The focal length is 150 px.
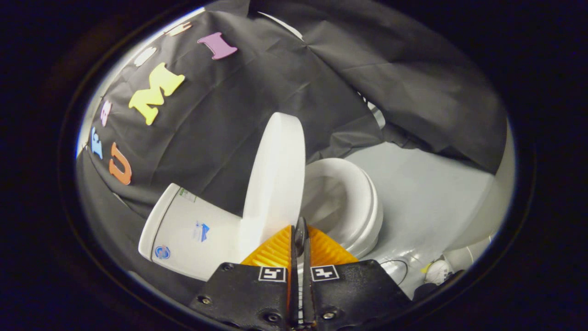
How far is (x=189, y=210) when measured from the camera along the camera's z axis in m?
0.38

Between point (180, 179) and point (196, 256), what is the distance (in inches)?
30.52

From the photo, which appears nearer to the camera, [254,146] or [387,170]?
[387,170]

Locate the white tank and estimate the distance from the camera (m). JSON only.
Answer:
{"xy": [188, 234], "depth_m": 0.301}

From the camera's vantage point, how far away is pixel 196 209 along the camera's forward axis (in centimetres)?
41.3

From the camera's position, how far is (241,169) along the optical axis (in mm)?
990

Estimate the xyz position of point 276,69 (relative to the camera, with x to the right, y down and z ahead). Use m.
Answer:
(-0.128, -0.673, 0.687)

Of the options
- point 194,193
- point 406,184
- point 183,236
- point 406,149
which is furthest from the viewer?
point 194,193

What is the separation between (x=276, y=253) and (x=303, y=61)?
0.98 meters

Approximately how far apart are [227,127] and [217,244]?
742 mm

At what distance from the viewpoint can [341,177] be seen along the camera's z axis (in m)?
0.38

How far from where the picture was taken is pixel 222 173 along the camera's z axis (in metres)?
0.94

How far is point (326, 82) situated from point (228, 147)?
785mm

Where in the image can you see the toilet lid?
[274,174]

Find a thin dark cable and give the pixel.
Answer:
(407, 268)

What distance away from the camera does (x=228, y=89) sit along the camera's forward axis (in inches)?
26.81

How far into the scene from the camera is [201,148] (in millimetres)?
786

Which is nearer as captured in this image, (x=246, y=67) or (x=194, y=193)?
(x=246, y=67)

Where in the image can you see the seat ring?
(353,207)

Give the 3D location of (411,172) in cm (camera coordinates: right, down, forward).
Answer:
(60.1, 2.7, 61.5)

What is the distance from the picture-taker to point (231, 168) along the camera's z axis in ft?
3.12
